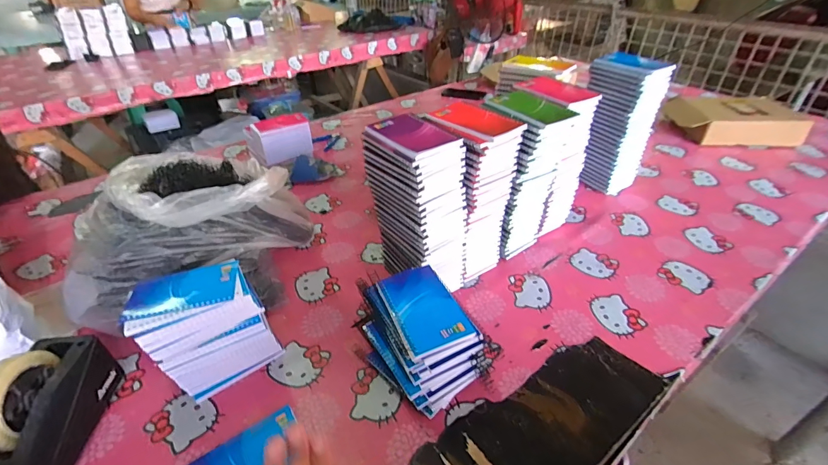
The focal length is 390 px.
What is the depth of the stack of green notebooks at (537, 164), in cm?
71.1
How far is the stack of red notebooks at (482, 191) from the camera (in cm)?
68.8
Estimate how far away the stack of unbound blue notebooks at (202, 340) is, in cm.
55.2
